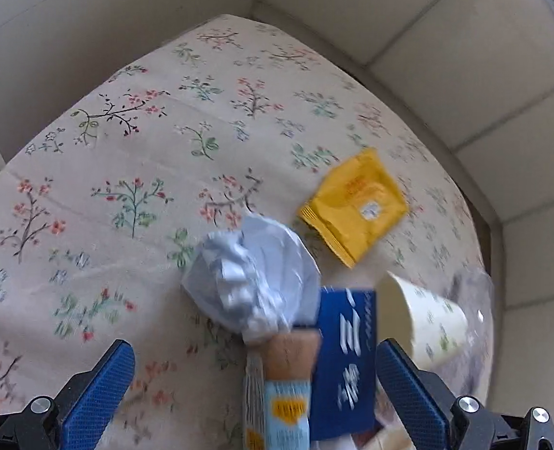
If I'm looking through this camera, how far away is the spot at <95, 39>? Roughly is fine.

It's about 31 centimetres away.

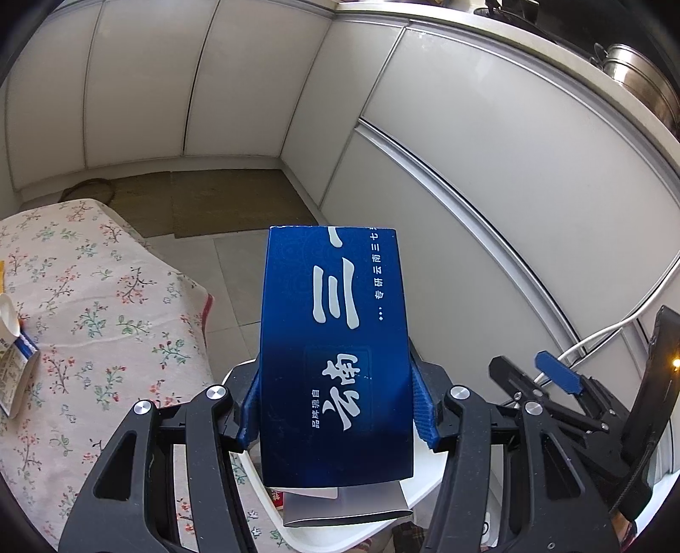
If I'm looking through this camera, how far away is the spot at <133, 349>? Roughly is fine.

It's about 20 centimetres away.

